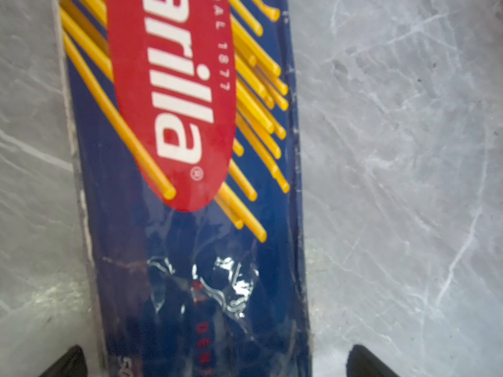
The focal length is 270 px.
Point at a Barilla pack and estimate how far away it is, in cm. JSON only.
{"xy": [178, 45], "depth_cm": 7.0}
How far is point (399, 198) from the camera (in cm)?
12.6
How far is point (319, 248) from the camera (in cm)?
12.2
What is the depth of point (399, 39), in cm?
12.2
